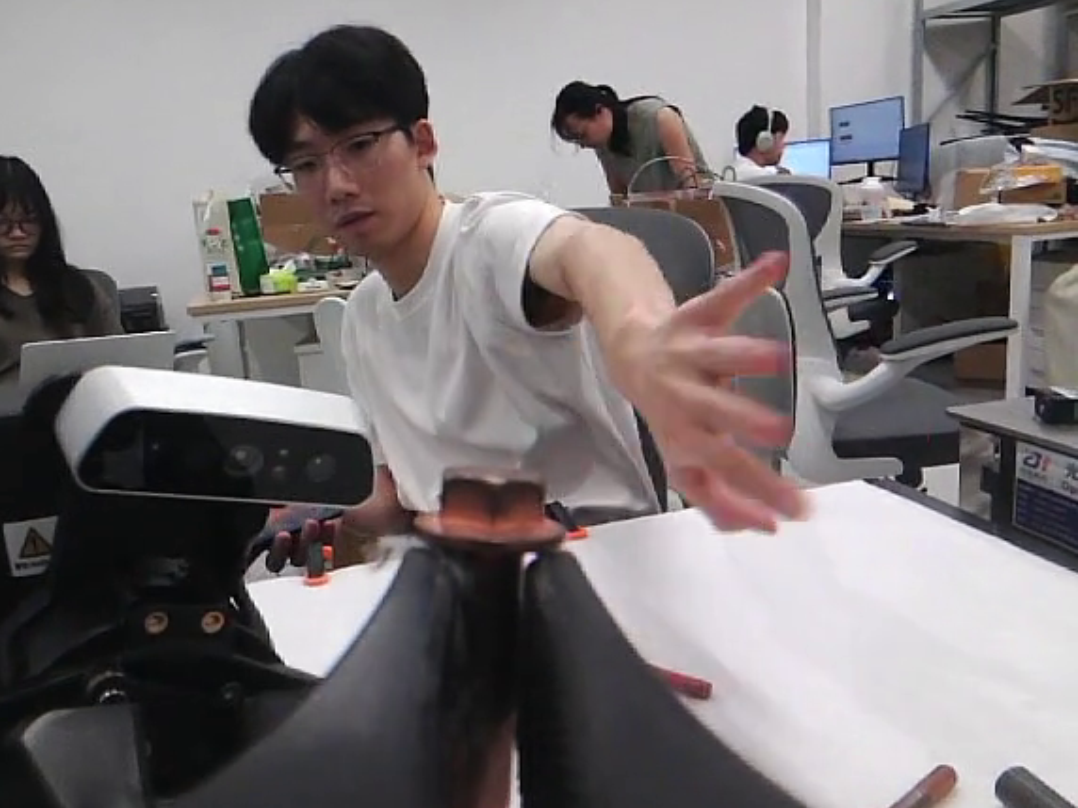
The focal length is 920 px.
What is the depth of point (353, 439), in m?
0.23
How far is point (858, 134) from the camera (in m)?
4.21
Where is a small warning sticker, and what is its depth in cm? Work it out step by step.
Position in the image: (29, 539)
Edges: (28, 521), (36, 573)
Apparent size = √((36 − 28)² + (573 − 521)²) = 53 px
True size ≈ 1.4 cm
Distance from the camera = focal length × true size ÷ apparent size = 920 × 1.4 ÷ 53 = 24.3 cm
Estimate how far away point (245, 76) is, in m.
3.55
